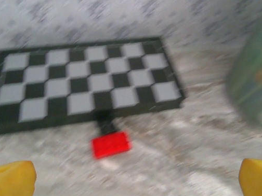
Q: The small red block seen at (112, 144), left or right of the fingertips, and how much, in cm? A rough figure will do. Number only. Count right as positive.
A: -4
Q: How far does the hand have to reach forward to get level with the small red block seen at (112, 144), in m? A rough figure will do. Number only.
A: 0.20
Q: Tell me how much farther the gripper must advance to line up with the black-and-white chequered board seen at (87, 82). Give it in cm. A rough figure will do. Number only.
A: 29
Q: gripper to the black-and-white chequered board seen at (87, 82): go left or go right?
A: left
